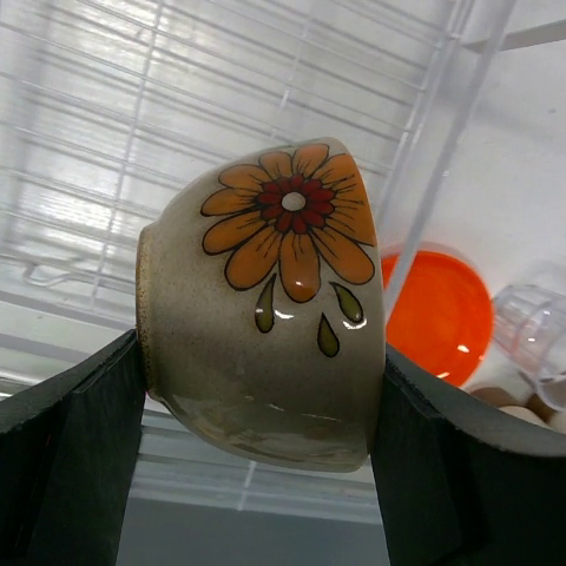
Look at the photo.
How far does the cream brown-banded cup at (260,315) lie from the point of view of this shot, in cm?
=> about 11 cm
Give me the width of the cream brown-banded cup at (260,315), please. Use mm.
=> about 62 mm
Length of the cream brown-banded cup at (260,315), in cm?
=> about 9 cm
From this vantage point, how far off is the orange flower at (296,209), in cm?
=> about 12 cm
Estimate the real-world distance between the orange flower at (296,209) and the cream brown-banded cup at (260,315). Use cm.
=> about 3 cm
